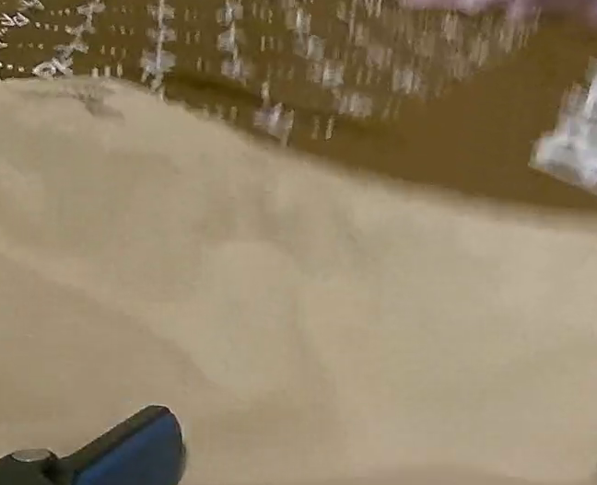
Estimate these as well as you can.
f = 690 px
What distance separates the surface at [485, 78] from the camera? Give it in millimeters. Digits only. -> 659
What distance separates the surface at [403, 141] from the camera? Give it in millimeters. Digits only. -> 479
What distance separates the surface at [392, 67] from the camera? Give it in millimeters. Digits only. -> 637
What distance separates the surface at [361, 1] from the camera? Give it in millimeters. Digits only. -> 847
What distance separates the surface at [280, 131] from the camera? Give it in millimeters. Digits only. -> 452
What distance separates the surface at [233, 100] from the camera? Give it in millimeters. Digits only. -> 481
